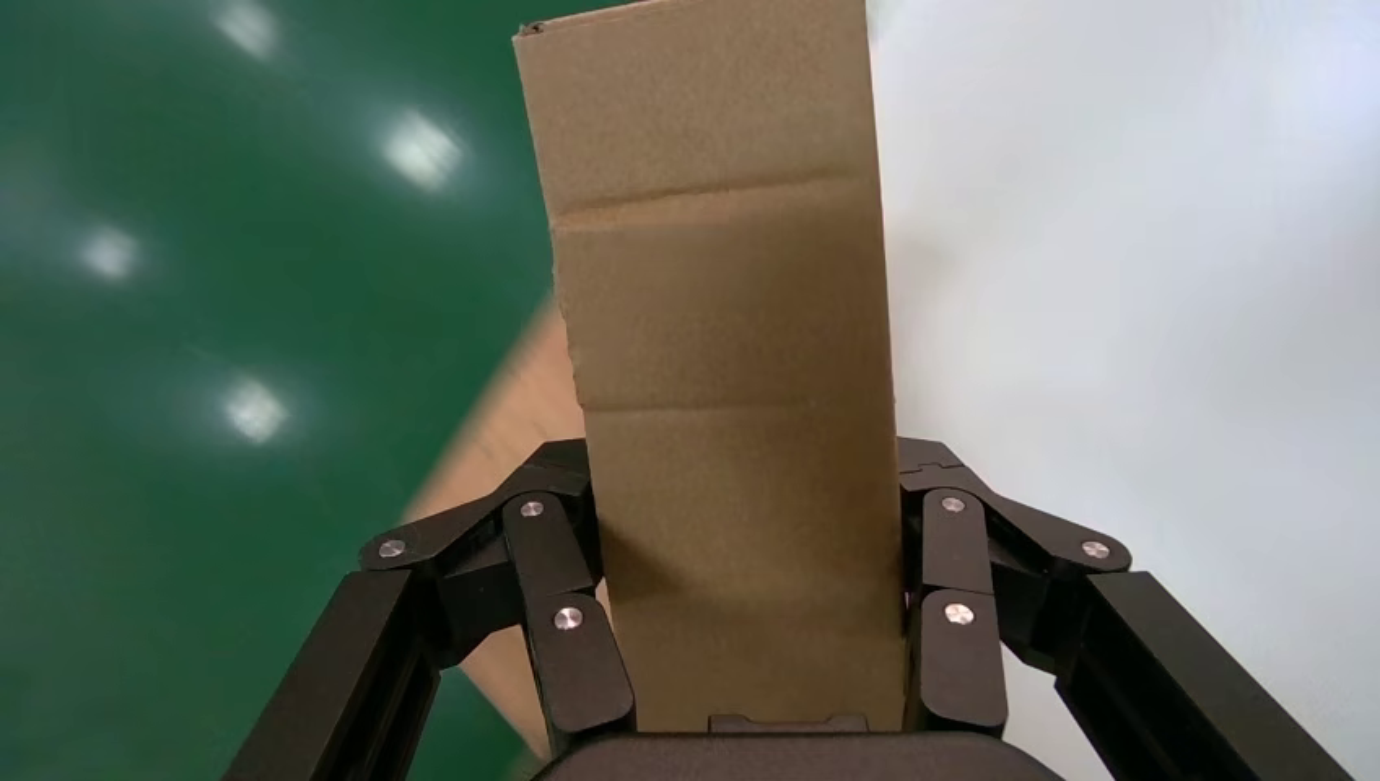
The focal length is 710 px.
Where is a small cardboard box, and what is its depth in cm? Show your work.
Pixel: (702, 96)
Edges: (576, 381), (889, 354)
Size in pixels = sqrt((889 - 576)**2 + (381 - 354)**2) = 314 px
Actual size ~ 5.3 cm
Depth = focal length * actual size / size in pixels = 710 * 5.3 / 314 = 12.0 cm
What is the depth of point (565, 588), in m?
0.101
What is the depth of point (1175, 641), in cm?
9.1
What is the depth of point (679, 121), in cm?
11.1
